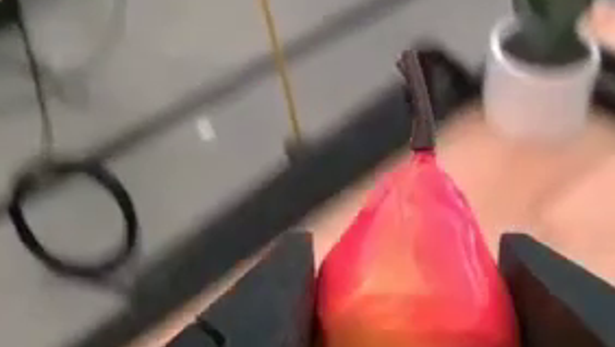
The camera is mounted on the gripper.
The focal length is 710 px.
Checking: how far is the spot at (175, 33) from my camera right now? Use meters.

Somewhere near 2.404 meters.

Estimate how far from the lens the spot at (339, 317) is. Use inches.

Somewhere near 3.4 inches.

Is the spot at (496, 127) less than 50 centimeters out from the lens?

No

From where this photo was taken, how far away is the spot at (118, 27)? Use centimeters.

That's 243.9 centimeters.

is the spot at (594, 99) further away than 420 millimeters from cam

Yes

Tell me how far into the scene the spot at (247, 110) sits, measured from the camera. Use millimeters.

The camera is 2072 millimeters from the spot at (247, 110).

